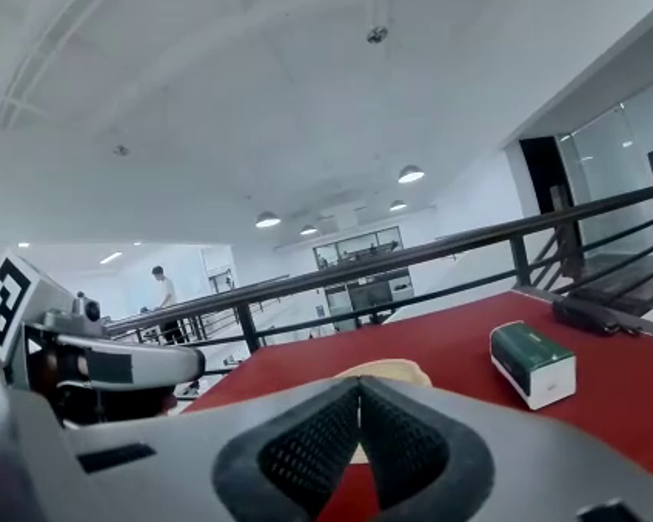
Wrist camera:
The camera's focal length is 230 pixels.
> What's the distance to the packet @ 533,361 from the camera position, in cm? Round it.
25 centimetres.
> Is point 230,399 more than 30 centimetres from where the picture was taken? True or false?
True.
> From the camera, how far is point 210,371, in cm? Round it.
126 centimetres.
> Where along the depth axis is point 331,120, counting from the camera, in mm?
3735 millimetres.
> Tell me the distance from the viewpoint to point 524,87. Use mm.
1713 millimetres.
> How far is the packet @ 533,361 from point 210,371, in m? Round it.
1.52 metres.
